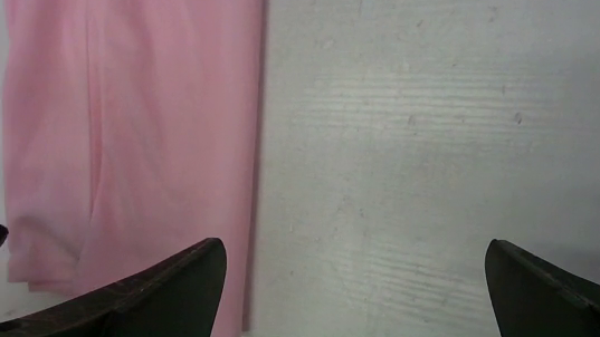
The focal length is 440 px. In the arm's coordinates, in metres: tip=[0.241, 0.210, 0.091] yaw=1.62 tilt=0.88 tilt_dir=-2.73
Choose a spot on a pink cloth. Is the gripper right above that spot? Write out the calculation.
Pink cloth: pixel (135, 16)
Where the gripper would land: (417, 212)
Error right in the image ≈ -0.193 m
Error up in the image ≈ 0.124 m
Image right, in the arm's axes = (cos(yaw), sin(yaw)) = (cos(1.62), sin(1.62)) = (-0.049, 0.999)
Image up, in the arm's axes = (-sin(yaw), cos(yaw)) = (-0.999, -0.049)
Move = error right × image right + error up × image up = -0.193 × (-0.049, 0.999) + 0.124 × (-0.999, -0.049) = (-0.114, -0.199) m
Target = tip + move = (0.241, 0.210) + (-0.114, -0.199) = (0.127, 0.011) m
Length of the move = √((-0.114)² + (-0.199)²) = 0.229 m
Lined up (within 0.02 m)? 0.229 ≥ 0.02, so no
